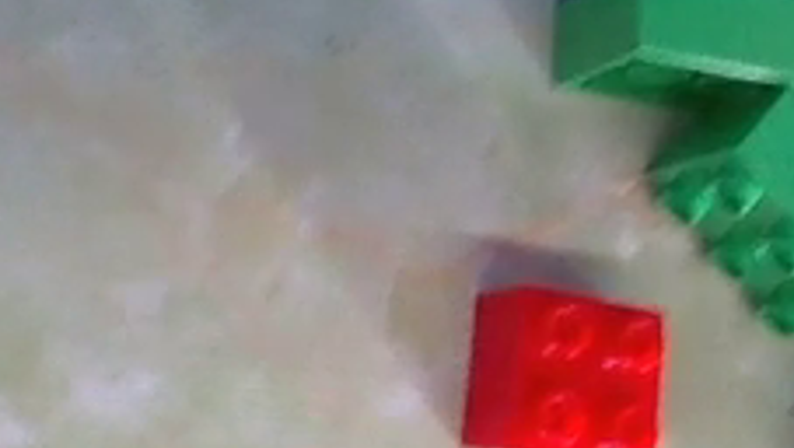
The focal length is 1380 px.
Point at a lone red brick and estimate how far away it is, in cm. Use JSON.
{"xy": [564, 379], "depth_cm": 25.4}
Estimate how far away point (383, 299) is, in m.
0.269
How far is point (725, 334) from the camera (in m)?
0.291
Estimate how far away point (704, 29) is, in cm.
26.5
